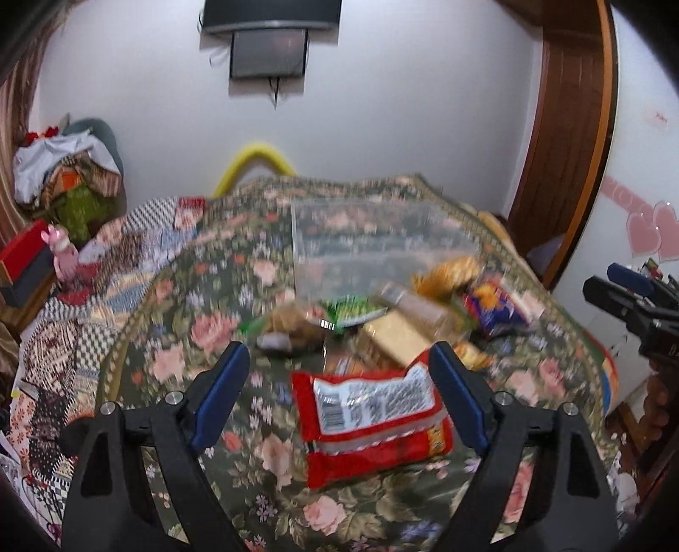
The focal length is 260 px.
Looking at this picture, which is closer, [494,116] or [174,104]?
[174,104]

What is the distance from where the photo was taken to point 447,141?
1.550 m

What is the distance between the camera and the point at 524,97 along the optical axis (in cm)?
137.7

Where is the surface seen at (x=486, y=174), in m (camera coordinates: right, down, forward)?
(1.210, -0.823, 1.798)

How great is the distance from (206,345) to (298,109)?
137.9 cm

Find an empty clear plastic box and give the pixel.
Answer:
[374,242]

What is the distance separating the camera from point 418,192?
0.703 metres

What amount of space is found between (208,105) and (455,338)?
4.982 feet

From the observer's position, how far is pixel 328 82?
1.160m

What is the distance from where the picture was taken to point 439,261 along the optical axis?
32.4 centimetres

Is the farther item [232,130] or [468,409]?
[232,130]

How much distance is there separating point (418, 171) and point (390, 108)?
492 millimetres

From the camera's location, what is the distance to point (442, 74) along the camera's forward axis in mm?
1229

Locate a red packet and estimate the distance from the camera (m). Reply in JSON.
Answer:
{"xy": [369, 420], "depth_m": 0.153}

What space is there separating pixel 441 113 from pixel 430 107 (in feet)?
0.338

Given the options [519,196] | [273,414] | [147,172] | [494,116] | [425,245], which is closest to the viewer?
[273,414]

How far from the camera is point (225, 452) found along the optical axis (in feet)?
0.570

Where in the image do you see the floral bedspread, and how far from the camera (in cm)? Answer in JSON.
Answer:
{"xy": [178, 339], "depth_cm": 26.9}

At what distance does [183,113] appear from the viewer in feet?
3.389

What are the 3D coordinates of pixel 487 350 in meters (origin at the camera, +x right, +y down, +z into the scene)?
(0.175, 0.090, 0.266)

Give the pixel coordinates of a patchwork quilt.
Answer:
(63, 331)
